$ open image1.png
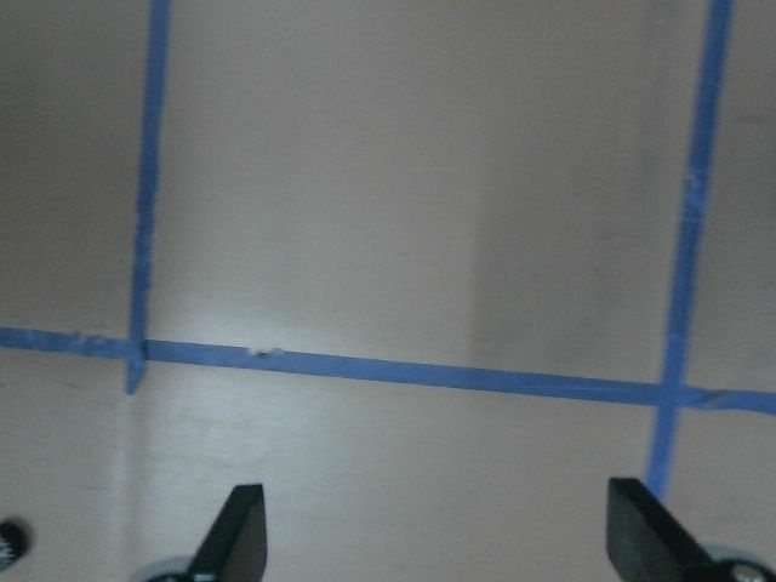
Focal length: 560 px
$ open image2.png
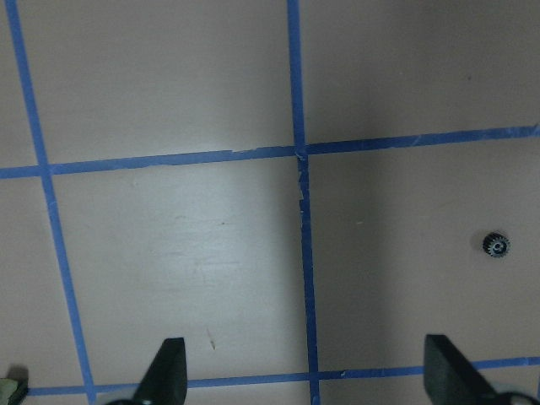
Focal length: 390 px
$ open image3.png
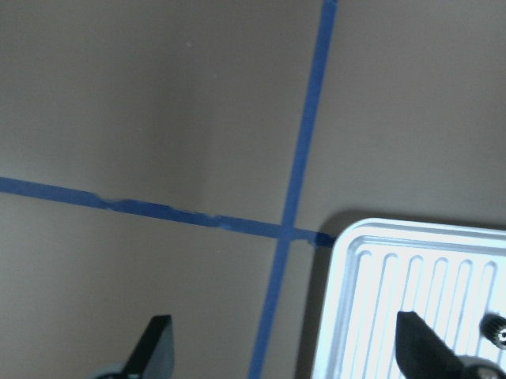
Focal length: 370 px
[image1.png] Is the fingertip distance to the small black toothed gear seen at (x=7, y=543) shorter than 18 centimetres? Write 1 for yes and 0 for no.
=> 0
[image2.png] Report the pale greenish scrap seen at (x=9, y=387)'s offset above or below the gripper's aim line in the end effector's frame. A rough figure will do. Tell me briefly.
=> I'd say 16 centimetres down.
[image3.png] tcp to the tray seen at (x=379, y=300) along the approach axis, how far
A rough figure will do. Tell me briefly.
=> Approximately 11 centimetres.
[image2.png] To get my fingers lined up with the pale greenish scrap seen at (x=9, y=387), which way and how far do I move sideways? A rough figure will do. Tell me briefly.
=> About 28 centimetres to the left, I think.
